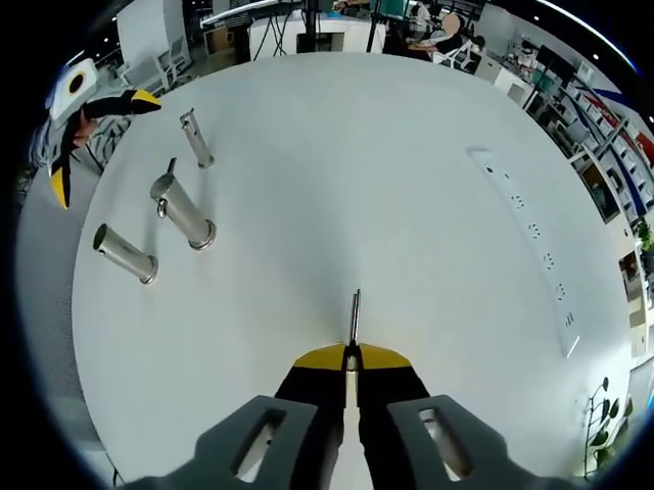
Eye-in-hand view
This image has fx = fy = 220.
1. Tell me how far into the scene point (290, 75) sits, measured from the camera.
Approximately 30.1 centimeters.
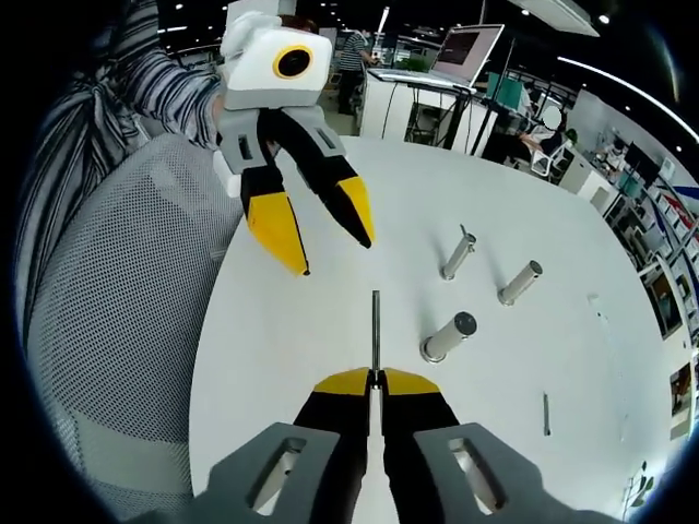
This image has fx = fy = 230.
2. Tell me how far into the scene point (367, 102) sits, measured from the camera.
Approximately 157.1 centimeters.
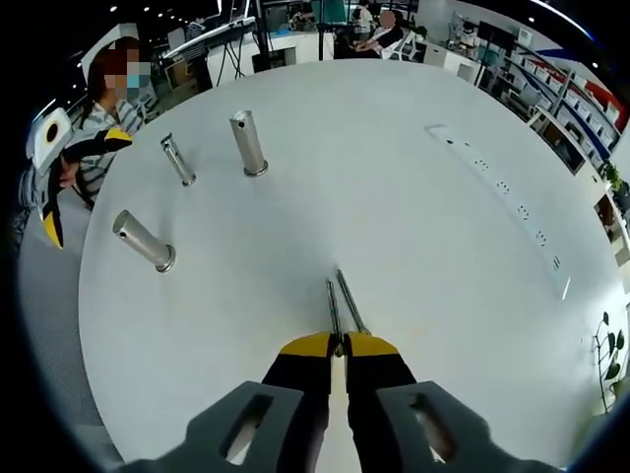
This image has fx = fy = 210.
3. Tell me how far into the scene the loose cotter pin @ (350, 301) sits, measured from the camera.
Approximately 13.3 centimeters.
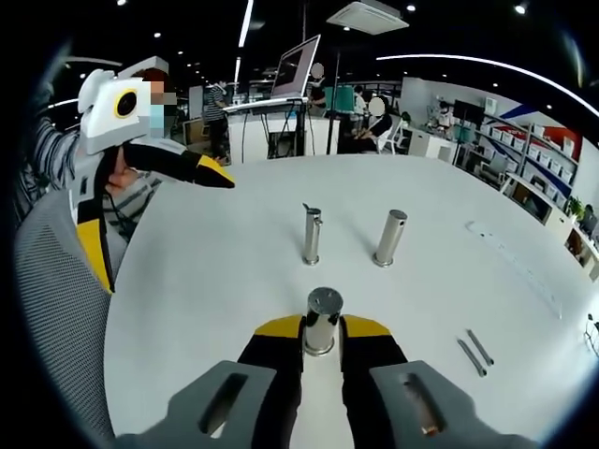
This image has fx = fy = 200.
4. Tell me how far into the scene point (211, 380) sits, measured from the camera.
Approximately 4.7 centimeters.
